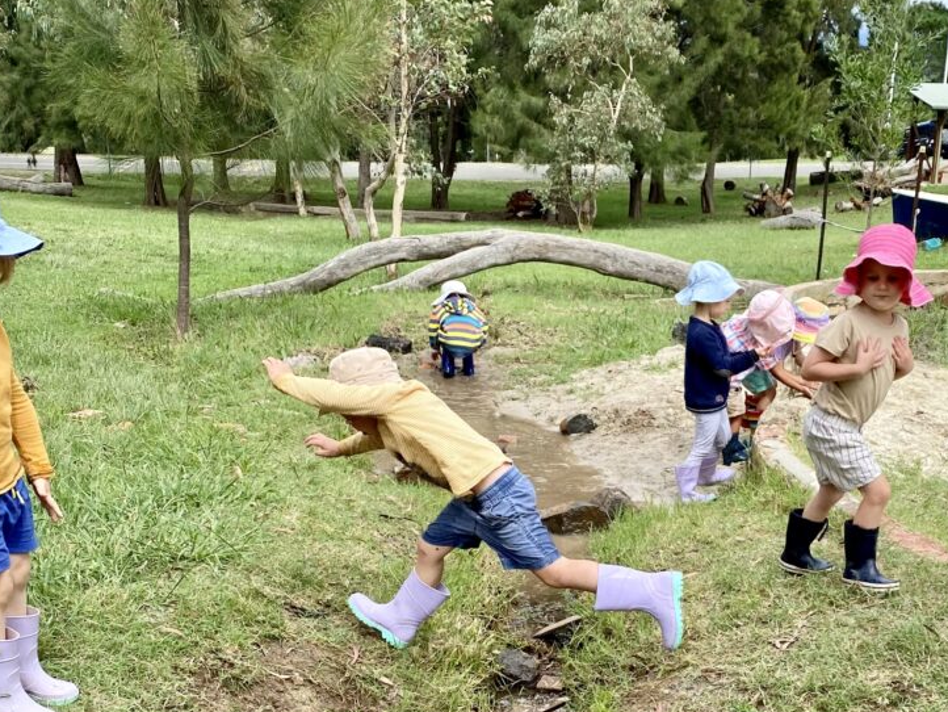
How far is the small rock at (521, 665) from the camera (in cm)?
461.3
